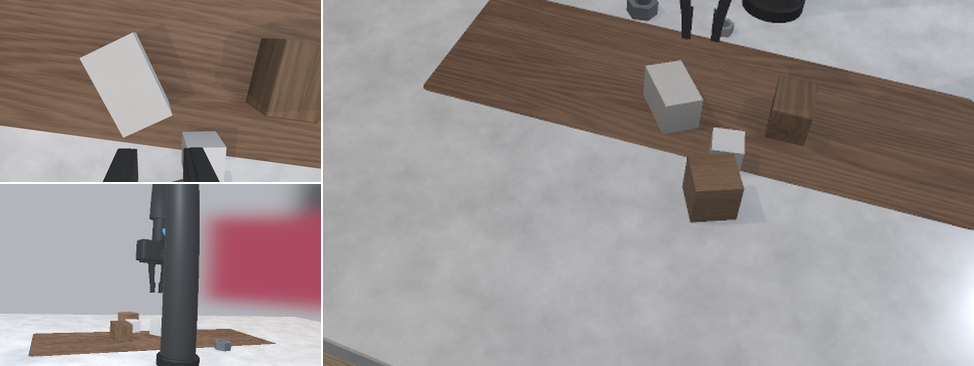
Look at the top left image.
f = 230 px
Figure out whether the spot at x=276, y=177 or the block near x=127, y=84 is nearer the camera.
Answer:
block near x=127, y=84
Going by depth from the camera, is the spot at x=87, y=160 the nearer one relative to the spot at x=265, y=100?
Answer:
No.
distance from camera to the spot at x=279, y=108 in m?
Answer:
0.199
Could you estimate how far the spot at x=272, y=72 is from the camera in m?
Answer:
0.199
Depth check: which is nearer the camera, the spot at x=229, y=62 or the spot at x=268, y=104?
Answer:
spot at x=268, y=104
